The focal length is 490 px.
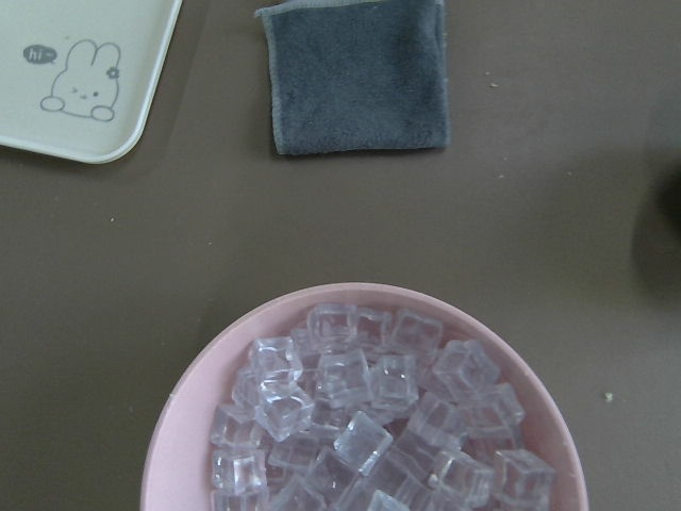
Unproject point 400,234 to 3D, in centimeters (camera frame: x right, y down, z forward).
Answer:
(4.1, -1.3, 33.9)

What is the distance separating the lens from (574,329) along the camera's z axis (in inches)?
12.65

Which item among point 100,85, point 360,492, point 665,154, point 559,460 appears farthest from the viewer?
point 100,85

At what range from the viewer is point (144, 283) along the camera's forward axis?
0.346m

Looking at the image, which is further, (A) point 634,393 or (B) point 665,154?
(B) point 665,154

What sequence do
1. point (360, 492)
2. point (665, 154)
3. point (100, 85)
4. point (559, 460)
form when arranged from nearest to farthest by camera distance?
point (559, 460)
point (360, 492)
point (665, 154)
point (100, 85)

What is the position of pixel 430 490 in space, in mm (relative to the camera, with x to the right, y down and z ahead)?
(47, 124, 259)

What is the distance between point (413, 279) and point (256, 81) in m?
0.186

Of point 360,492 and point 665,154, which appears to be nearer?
point 360,492

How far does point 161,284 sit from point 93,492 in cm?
14.3

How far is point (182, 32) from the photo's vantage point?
376mm

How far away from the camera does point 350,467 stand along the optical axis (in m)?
0.267

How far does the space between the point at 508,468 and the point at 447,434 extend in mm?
34

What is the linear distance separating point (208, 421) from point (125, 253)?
5.66 inches

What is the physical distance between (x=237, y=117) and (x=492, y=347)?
24.3 centimetres

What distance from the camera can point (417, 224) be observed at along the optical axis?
0.340 meters

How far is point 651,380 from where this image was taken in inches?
12.32

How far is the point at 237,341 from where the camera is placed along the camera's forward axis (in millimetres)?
257

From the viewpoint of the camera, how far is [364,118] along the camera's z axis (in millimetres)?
341

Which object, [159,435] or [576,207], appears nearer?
[159,435]

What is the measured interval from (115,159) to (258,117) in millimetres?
106

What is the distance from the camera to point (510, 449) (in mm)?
246

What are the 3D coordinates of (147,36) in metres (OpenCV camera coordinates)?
(-0.148, -0.166, 0.375)
